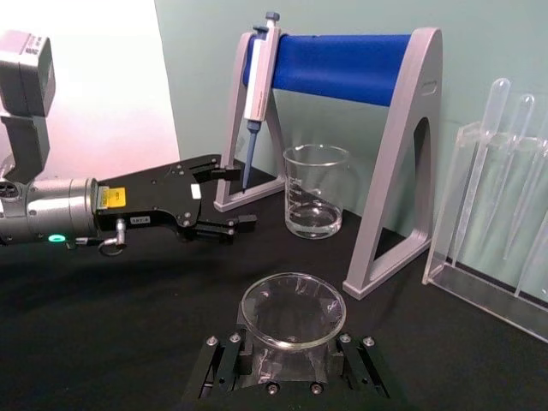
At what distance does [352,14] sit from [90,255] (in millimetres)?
489

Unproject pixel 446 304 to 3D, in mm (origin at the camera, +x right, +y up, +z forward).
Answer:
(192, -109, 368)

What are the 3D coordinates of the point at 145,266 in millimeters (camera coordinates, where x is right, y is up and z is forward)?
(-165, -80, 441)

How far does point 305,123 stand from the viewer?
0.594m

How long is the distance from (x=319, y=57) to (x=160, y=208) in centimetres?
25.3

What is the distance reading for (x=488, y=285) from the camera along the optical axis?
0.380 meters

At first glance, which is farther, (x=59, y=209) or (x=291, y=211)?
(x=291, y=211)

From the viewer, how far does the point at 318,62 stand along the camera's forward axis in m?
0.400

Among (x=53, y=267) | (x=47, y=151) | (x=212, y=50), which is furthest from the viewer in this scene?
(x=212, y=50)

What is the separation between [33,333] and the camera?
13.60 inches

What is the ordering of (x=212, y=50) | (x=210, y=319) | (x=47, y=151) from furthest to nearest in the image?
1. (x=212, y=50)
2. (x=210, y=319)
3. (x=47, y=151)

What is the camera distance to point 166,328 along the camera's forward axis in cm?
34.7

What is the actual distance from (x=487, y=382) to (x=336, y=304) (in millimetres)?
224

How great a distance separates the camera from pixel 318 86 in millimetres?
401

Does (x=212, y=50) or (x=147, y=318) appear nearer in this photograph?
(x=147, y=318)

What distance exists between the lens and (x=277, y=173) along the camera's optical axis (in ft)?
2.303

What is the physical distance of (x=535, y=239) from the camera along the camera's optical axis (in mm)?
359

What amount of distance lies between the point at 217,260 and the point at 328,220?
0.167 meters

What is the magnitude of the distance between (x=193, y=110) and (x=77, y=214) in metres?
0.686

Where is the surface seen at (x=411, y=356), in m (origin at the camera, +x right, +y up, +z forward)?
(0.129, -0.140, 0.310)

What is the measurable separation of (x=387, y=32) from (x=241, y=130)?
35.9cm

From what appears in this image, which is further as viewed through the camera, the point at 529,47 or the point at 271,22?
the point at 271,22

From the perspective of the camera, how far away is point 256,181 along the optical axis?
0.685 meters
